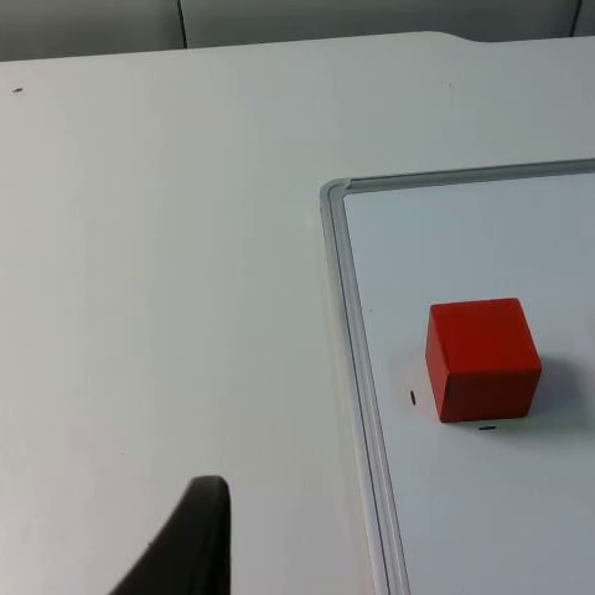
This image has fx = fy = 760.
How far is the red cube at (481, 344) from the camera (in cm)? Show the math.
Real span ~ 6.8 cm
Edge pixels: (478, 300), (488, 419)
Apparent span = sqrt((488 - 478)**2 + (419 - 300)**2) = 119 px
Depth = focal length * real span / apparent span = 760 * 6.8 / 119 = 43.4 cm
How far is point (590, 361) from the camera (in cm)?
46.7
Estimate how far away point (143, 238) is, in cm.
57.7
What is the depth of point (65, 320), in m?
0.524
